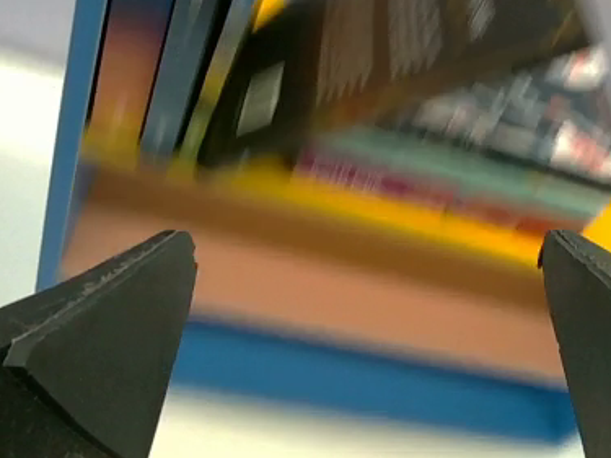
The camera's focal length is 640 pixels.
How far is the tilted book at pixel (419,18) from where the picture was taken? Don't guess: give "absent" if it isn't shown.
Approximately 12.5 inches
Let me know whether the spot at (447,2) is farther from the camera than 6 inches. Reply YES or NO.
YES
